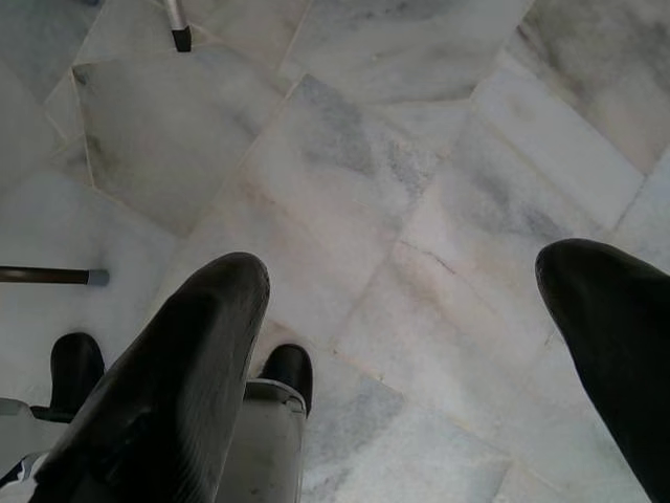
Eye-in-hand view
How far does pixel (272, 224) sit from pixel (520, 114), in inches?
17.2in

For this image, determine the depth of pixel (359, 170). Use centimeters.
66.3cm

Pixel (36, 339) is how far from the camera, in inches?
24.0in

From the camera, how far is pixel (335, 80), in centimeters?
67.8cm

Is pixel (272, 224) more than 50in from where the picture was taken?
No

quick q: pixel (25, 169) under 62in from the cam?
Yes

